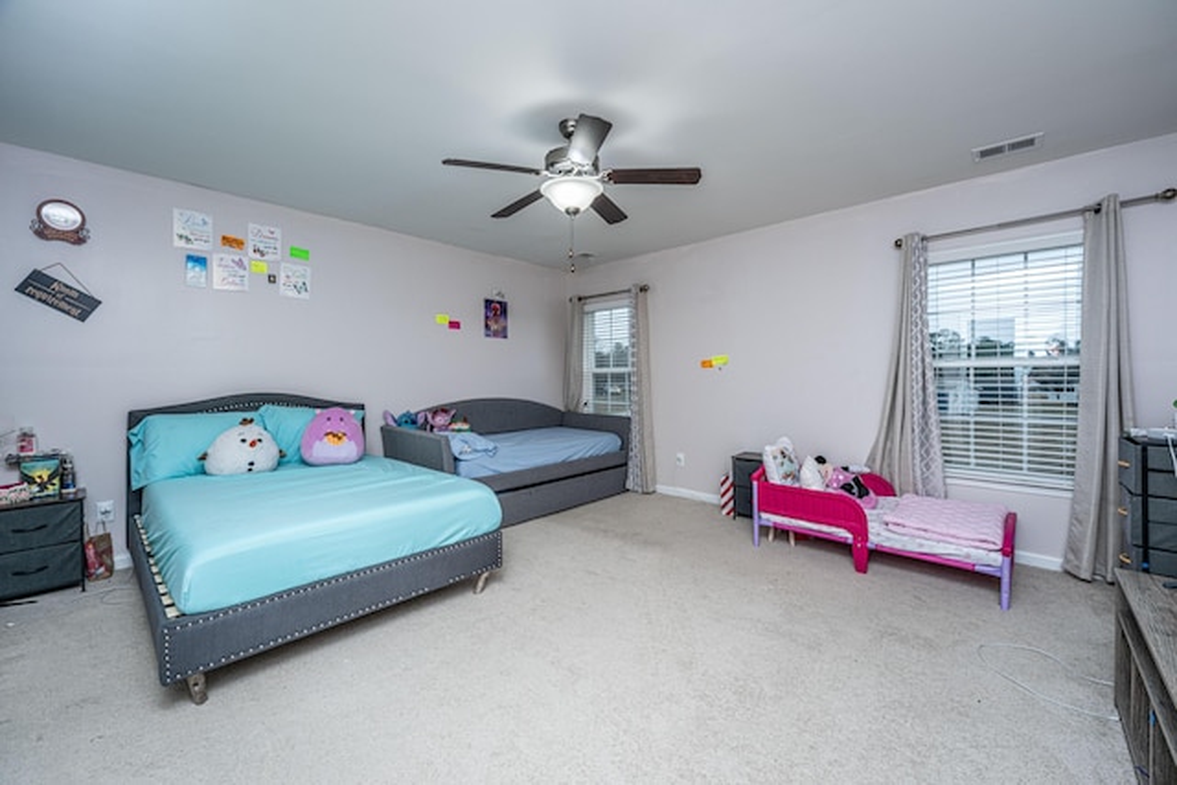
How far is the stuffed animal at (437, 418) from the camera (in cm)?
438.9
